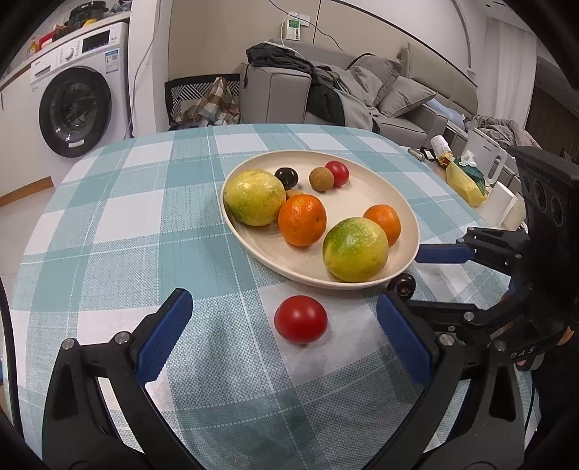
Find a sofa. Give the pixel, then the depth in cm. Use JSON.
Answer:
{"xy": [277, 96], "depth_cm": 81.0}

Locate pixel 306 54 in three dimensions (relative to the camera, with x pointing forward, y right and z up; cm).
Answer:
(121.1, 16.6, 120.7)

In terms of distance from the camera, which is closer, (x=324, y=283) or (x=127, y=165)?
(x=324, y=283)

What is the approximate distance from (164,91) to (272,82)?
2.612 feet

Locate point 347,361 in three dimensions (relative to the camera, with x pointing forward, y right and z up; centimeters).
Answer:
(12.3, 4.3, -9.0)

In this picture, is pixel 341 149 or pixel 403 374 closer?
pixel 403 374

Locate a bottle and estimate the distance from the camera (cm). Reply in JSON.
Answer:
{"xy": [442, 146], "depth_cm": 61.2}

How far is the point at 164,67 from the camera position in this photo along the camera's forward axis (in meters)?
0.952

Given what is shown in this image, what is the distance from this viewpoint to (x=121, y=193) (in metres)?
0.213

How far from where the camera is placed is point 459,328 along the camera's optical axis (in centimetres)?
9.3

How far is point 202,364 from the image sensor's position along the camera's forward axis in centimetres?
11.1

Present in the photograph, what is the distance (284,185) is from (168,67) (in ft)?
4.965

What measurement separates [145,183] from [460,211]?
0.481 meters

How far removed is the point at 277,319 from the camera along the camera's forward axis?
0.398ft

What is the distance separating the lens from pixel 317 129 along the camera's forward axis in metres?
0.438

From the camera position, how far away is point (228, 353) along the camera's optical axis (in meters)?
0.120

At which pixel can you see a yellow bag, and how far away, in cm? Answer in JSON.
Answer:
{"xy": [465, 183], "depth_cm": 48.2}

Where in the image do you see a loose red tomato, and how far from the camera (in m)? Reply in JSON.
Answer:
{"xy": [301, 319], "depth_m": 0.115}

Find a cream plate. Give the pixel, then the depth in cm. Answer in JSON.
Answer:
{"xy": [318, 157], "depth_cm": 27.7}

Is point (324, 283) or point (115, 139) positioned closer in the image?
point (324, 283)

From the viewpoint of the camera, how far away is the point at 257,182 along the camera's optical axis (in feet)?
0.547

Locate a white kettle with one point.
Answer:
[487,159]

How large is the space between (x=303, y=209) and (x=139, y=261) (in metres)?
0.141
